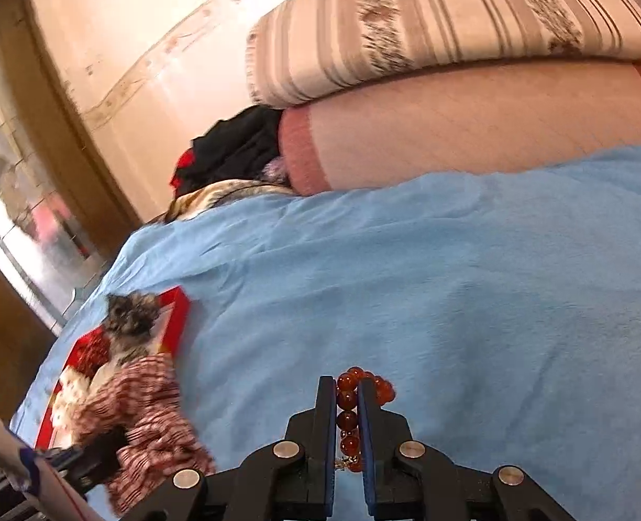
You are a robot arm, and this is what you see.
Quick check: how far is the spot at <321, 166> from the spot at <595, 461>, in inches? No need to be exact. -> 23 inches
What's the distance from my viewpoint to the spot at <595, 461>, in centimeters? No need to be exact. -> Its depth is about 11 centimeters.
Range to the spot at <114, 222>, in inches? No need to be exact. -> About 44 inches from the camera.
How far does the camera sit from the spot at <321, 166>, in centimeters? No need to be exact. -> Depth: 58 centimeters.
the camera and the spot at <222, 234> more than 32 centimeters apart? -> Yes
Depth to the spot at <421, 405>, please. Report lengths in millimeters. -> Maybe 193 millimeters.
